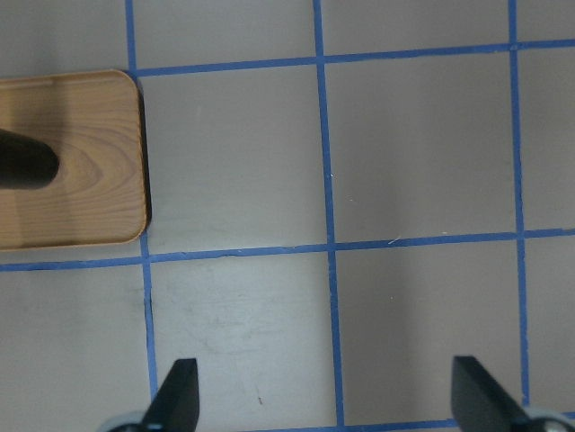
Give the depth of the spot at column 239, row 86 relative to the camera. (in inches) I'd say 21 in.
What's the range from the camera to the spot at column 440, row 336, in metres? 0.54 m, roughly.
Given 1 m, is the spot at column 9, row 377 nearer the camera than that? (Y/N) Y.
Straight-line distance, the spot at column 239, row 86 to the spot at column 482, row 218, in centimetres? Just about 35 cm.
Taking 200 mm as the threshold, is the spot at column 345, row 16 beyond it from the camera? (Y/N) Y.
